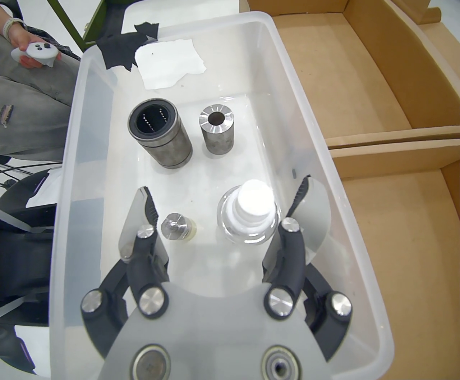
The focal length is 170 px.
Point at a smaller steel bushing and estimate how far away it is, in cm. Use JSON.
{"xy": [216, 130], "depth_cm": 18.4}
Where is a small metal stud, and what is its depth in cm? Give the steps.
Pixel: (177, 226)
Edges: (178, 213), (178, 240)
Size in the image = 240 - 213 = 27 px
Real size: about 2.6 cm
Depth = focal length * real size / size in the image = 170 * 2.6 / 27 = 16.4 cm
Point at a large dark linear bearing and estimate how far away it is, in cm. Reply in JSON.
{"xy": [159, 132], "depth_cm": 16.4}
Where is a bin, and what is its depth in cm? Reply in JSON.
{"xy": [286, 75], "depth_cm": 14.4}
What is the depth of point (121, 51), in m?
0.176
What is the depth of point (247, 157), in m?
0.229
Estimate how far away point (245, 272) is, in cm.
18.9
